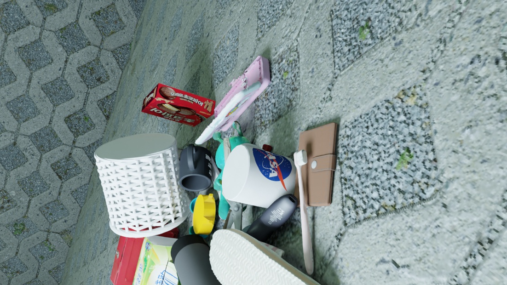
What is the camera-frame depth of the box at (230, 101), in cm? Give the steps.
Edge pixels: (269, 63), (195, 144)
Real span across the view ≈ 23.0 cm
Apparent span = sqrt((269 - 195)^2 + (144 - 63)^2) = 110 px
Focal length ≈ 420 px
Depth = focal length * real span / apparent span = 420 * 23.0 / 110 = 87.8 cm
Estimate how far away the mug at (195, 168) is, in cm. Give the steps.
Edge pixels: (193, 143), (193, 191)
Real span across the view ≈ 10.6 cm
Apparent span = 191 - 143 = 48 px
Depth = focal length * real span / apparent span = 420 * 10.6 / 48 = 92.8 cm
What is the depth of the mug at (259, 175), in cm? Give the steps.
Edge pixels: (222, 175), (296, 176)
Real span across the view ≈ 12.3 cm
Apparent span = sqrt((296 - 222)^2 + (176 - 175)^2) = 74 px
Depth = focal length * real span / apparent span = 420 * 12.3 / 74 = 69.8 cm
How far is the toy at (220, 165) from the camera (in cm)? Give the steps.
Edge pixels: (220, 132), (222, 219)
Real span across the view ≈ 16.8 cm
Apparent span = sqrt((222 - 220)^2 + (219 - 132)^2) = 87 px
Depth = focal length * real span / apparent span = 420 * 16.8 / 87 = 81.1 cm
